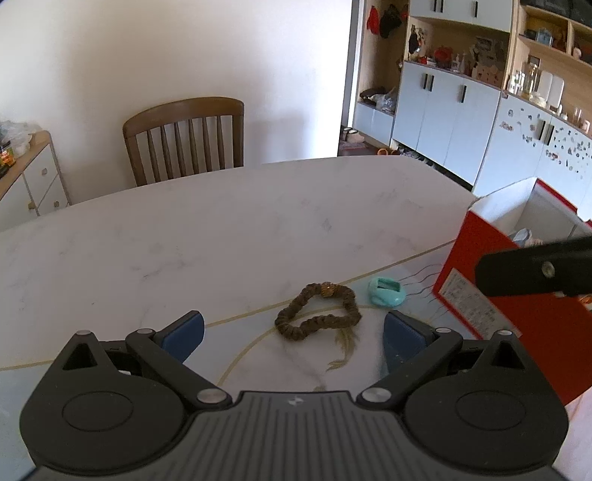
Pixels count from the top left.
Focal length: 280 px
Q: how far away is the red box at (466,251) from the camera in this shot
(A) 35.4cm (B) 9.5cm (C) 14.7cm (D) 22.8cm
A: D
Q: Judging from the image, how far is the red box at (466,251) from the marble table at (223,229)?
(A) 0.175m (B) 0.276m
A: B
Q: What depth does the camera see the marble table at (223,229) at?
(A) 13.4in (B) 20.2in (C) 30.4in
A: A
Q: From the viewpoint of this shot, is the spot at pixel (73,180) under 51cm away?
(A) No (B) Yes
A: A
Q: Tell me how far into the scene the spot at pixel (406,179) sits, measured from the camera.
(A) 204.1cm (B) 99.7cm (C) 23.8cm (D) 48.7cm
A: D
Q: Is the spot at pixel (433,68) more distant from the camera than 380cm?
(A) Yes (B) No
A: B
